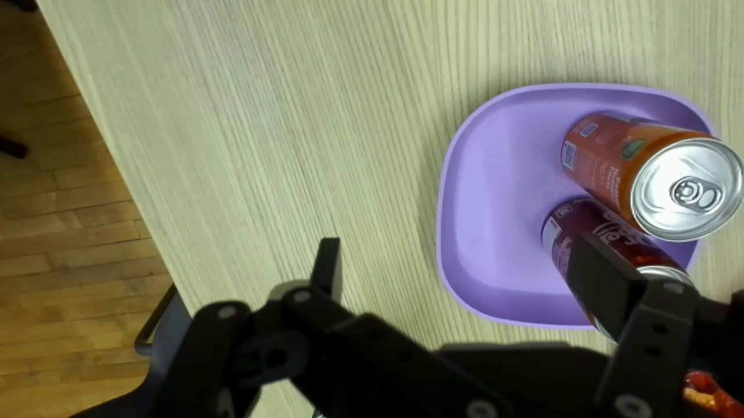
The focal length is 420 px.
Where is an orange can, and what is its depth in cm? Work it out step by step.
Pixel: (660, 170)
Edge pixels: (638, 229), (664, 124)
Apparent size = sqrt((664 - 638)^2 + (229 - 124)^2) = 108 px
Actual size: about 5.5 cm
Depth = focal length * actual size / apparent size = 420 * 5.5 / 108 = 21.4 cm
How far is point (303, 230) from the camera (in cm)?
35.5
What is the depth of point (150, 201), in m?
0.358
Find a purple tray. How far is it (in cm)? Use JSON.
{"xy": [504, 184], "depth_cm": 32.5}
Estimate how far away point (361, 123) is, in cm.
32.0
